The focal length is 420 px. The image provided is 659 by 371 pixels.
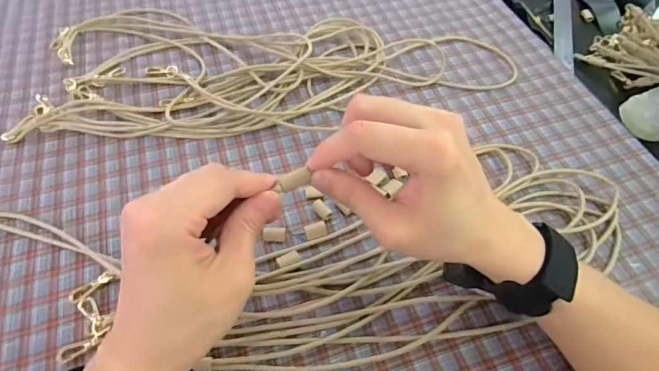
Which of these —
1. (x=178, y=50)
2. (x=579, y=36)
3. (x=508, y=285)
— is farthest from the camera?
(x=579, y=36)

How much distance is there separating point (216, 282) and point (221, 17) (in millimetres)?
481

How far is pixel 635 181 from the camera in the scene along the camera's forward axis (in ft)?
1.414

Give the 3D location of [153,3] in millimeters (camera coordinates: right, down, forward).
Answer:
(-260, -269, 618)

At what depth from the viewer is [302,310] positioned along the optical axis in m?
0.355

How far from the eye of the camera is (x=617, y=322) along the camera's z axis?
10.88 inches

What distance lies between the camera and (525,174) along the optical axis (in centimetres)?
43.5

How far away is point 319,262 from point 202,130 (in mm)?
206

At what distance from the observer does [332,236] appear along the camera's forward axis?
0.395m

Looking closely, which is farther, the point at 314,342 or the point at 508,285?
the point at 314,342

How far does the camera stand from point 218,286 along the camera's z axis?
0.231 metres

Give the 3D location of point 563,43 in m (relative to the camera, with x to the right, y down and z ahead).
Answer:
(0.340, -0.207, 0.607)

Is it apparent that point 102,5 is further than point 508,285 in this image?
Yes

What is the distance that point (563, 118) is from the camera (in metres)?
0.485

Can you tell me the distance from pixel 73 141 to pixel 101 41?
0.178 meters

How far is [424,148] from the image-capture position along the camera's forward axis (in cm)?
23.4

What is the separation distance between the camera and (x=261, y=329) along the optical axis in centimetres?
34.5

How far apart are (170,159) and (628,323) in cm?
42.4

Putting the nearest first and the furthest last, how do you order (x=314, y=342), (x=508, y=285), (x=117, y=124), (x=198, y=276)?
(x=198, y=276) < (x=508, y=285) < (x=314, y=342) < (x=117, y=124)

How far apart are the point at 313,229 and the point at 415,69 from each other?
267 millimetres

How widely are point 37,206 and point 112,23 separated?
0.302 meters

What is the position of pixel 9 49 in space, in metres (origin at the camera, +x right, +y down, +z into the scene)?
(-0.426, -0.181, 0.555)

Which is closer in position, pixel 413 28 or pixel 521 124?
pixel 521 124
